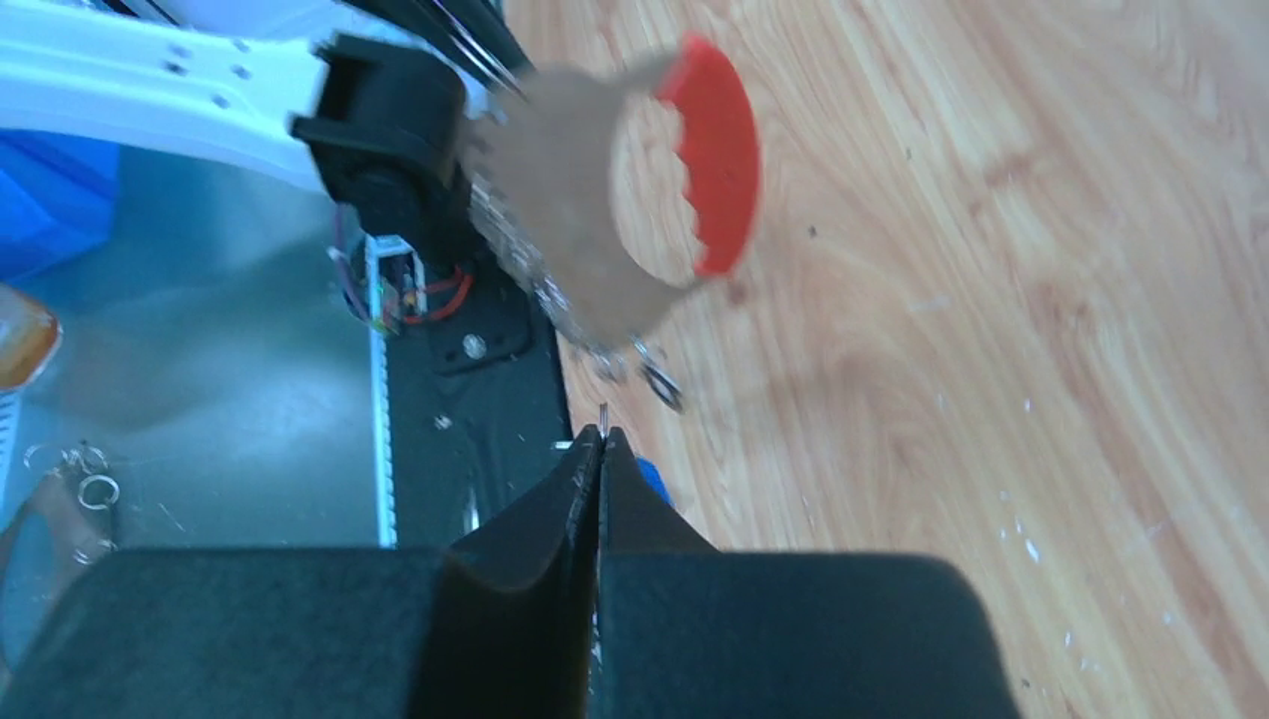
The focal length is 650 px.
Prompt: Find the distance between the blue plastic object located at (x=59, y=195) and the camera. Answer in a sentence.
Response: The camera depth at the blue plastic object located at (x=59, y=195) is 53.0cm.

